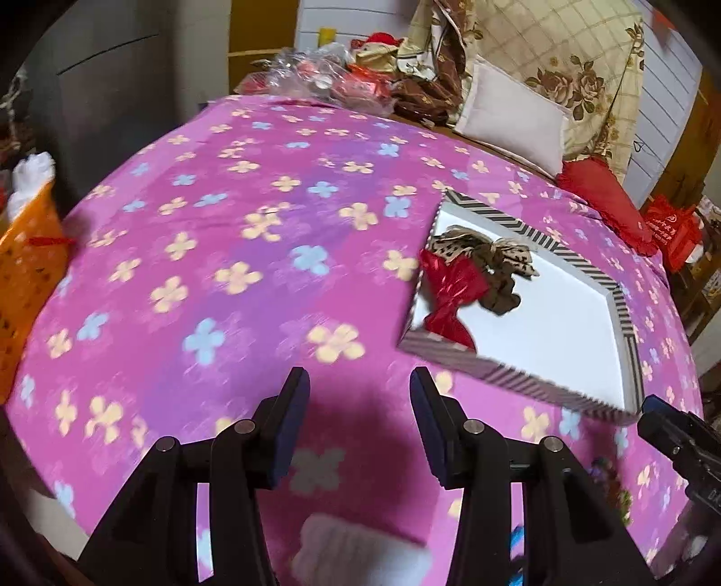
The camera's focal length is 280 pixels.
Compute the depth of point 247,157 in camera coordinates. In cm, please.
Answer: 37.5 cm
For this image, determine the depth of point 162,156. In cm, please.
Answer: 36.3 cm
Tell me the distance from the viewpoint to point 198,234. In cm, please.
Answer: 26.8 cm
What distance is there between point 520,101 and point 192,460? In cm, please.
Answer: 111.0 cm
how far is it point 201,122 to point 203,207
In cm, please.
Answer: 32.3 cm
I want to know how far point 192,460 is from the camera. In cm, please.
Answer: 6.2 cm
How far are point 247,157 and point 162,156 from each other? In cm, please.
Answer: 19.2 cm
